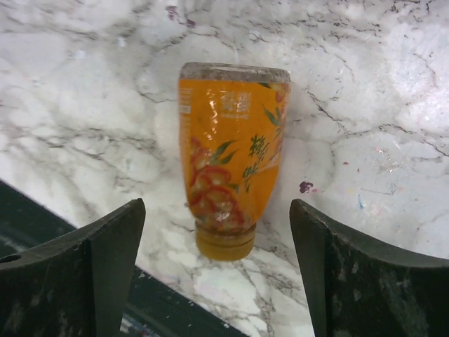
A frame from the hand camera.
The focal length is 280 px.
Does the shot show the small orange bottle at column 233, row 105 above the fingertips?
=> Yes.
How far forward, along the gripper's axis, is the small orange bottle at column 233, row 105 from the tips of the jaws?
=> Approximately 0.9 in.
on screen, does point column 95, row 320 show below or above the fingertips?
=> Below.
